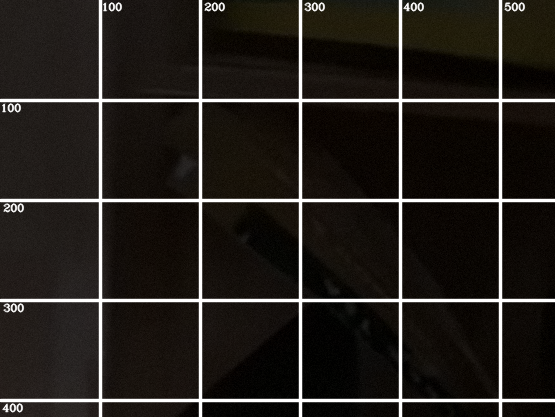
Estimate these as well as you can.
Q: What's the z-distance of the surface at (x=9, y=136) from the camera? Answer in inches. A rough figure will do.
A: Around 6 in.
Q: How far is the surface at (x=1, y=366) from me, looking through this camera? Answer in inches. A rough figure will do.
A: Its depth is about 7 in.
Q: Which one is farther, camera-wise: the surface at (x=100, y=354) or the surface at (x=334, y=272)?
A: I'd go with the surface at (x=100, y=354).
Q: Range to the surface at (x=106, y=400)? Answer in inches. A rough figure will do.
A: The surface at (x=106, y=400) sits about 7 in away.
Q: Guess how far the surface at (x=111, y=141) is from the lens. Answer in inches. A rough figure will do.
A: The camera is 6 in from the surface at (x=111, y=141).
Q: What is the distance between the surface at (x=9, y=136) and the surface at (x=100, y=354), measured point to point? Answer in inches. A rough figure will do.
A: approx 2 in
